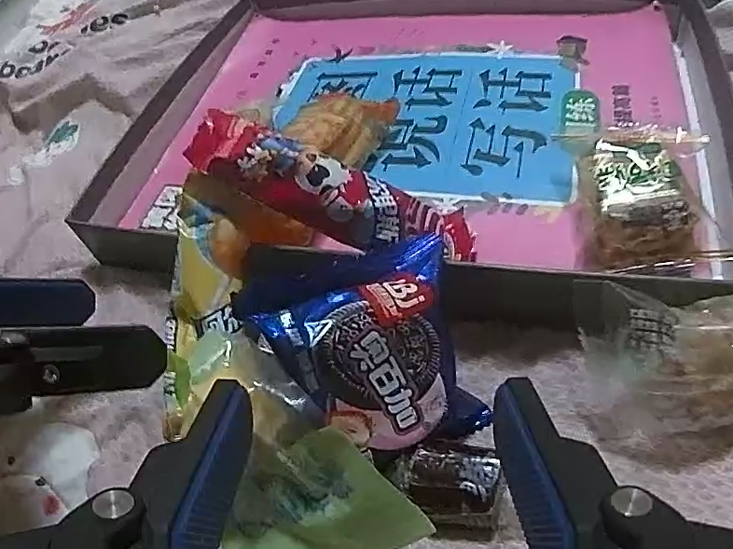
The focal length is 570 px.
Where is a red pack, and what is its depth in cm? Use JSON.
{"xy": [277, 170], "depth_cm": 20.0}
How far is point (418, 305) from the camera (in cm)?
17.0
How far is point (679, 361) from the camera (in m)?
0.145
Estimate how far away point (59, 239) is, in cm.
28.8
